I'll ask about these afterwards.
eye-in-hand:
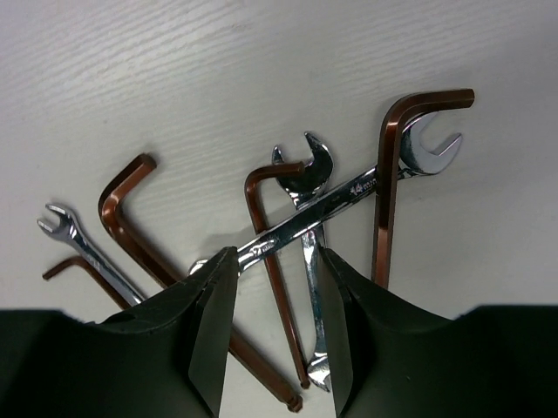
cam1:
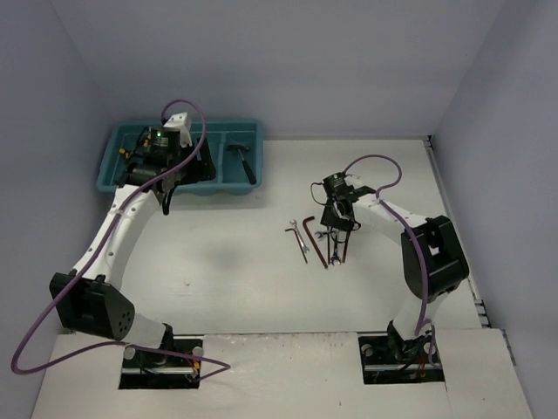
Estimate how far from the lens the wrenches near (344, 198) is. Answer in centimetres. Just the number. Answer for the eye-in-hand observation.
16.4

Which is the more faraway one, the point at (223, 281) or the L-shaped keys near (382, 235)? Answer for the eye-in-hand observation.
L-shaped keys near (382, 235)

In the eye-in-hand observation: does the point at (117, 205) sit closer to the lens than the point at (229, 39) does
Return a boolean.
false

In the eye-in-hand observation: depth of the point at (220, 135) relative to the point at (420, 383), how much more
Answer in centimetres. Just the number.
11.8

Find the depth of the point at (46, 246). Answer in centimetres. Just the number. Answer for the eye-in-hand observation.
19.5

